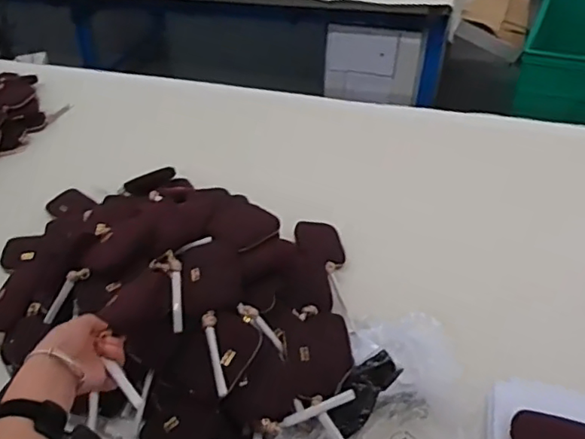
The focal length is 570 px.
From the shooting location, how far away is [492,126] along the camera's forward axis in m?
1.324

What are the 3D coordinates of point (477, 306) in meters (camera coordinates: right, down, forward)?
(0.373, 0.178, 1.217)

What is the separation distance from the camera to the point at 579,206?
119.4 cm

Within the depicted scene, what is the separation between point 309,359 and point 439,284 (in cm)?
52.3

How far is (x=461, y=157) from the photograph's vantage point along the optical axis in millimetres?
1310

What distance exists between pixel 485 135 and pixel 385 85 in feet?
5.073

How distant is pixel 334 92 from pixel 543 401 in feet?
7.301

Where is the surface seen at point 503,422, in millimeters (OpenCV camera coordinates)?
(273, 268, 783)

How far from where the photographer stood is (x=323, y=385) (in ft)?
2.662

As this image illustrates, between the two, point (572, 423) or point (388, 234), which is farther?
point (388, 234)

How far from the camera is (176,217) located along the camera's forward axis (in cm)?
88.6

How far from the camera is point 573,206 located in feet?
3.930

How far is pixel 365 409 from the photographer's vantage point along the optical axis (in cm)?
77.4

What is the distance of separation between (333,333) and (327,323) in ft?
0.073

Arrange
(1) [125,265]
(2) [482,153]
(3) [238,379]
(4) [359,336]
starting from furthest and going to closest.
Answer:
(2) [482,153]
(4) [359,336]
(1) [125,265]
(3) [238,379]

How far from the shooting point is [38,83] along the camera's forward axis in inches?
63.54

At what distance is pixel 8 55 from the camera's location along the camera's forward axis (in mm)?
2209

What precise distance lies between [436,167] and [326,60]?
1648 millimetres

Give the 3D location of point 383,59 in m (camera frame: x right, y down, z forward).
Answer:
(0.414, -0.746, 2.740)

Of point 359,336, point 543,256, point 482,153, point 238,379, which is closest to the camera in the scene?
point 238,379

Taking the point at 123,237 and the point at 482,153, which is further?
the point at 482,153

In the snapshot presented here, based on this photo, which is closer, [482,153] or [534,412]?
[534,412]

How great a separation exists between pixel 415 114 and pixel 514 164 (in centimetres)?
23.9
